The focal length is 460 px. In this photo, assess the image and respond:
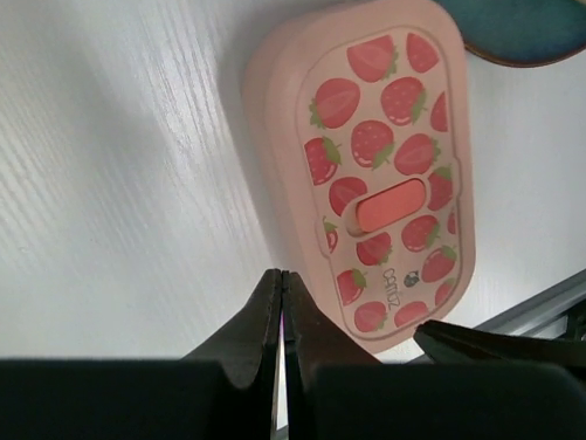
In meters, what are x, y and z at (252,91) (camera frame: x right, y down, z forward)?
(-0.018, -0.056, 0.199)

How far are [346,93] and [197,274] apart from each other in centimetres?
13.0

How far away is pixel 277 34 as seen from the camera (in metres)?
0.20

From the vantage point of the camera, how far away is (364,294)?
245 mm

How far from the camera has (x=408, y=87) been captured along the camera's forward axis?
0.676ft

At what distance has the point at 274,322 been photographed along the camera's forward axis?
0.10m

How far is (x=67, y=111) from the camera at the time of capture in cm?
20.1

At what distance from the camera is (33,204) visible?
0.687 ft

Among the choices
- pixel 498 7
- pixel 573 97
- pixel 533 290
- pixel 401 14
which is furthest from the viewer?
pixel 533 290

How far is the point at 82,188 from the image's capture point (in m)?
0.21

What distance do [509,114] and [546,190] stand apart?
8.1cm

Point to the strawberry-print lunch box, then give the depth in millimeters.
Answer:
(383,172), 218 millimeters

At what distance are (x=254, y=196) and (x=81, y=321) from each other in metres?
0.11

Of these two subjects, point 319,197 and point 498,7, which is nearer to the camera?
point 319,197

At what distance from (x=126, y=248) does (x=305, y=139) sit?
0.364ft

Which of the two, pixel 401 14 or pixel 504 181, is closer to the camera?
pixel 401 14

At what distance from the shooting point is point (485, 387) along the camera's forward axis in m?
0.03

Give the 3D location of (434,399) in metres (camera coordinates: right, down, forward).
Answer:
(0.010, 0.013, 0.032)
